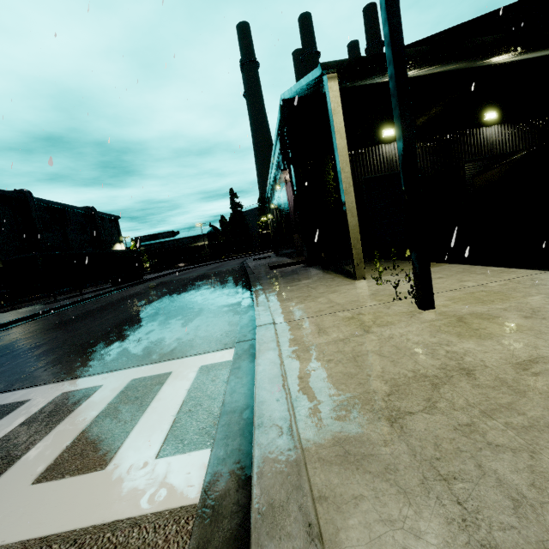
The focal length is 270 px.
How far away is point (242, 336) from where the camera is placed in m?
5.00

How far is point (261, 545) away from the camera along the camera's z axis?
4.12ft

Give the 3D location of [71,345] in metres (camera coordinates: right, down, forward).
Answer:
(-5.20, 1.81, 7.04)

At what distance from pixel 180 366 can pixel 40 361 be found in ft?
13.3

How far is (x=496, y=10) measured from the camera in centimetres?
1265

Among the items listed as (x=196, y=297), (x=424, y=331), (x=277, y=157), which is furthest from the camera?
(x=277, y=157)

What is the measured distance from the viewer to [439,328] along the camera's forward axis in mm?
3357

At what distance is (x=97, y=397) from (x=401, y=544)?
156 inches

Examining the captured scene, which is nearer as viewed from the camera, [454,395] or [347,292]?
[454,395]

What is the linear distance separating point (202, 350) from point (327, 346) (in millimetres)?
2466

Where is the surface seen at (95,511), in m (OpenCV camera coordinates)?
(-1.26, 1.68, 1.94)

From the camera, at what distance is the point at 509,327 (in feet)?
9.98

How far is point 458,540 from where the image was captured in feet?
3.79

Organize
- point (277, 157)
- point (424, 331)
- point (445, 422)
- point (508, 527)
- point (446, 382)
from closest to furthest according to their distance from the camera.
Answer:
point (508, 527) → point (445, 422) → point (446, 382) → point (424, 331) → point (277, 157)

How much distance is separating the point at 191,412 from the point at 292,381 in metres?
1.20

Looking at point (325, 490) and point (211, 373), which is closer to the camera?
point (325, 490)

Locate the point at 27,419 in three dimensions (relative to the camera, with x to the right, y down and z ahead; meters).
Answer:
(-3.14, 1.84, 3.48)

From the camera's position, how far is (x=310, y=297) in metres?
6.38

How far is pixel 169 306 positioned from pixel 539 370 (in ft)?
33.7

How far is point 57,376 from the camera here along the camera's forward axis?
4.88 metres

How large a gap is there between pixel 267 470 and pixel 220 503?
16.1 inches

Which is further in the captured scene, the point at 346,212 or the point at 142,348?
the point at 346,212

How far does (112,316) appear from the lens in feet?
34.9
